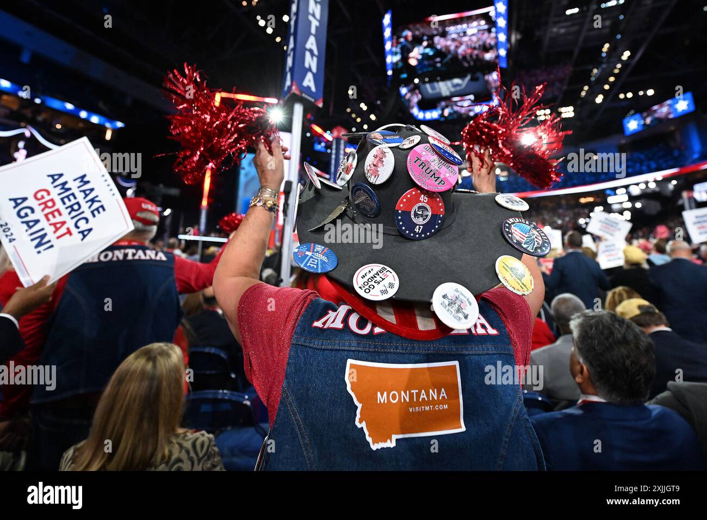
Could you estimate how far the red glitter sleeve near 269,336 is from the camera? Reply in plain English.

Somewhere near 79.8 cm.

How far from the camera would you say the black felt cowboy hat near 402,252 is? Reply in plain English.

Around 81.3 cm.

please estimate depth for the denim vest near 382,407
Reply in plain English.

About 73.1 cm.

I want the depth gap: how far behind the person wearing button-covered hat near 395,334 is the white campaign placard near 608,226? Reply in plain English.

By about 374.1 cm.

What is the direct line distance between the black felt cowboy hat near 402,252 and the person wearing button-covered hat near 395,334? Reply in plain English.

It's about 15.3 cm.

How far away from the viewer does pixel 436,164 sit? Reply in plain English.

Its depth is about 83.1 cm.

Check whether the distance from the camera to pixel 691,298 exceeds 540 cm.

no

what is distance of pixel 683,443 to the camera
Reply in plain English.

Close to 135.5 cm.

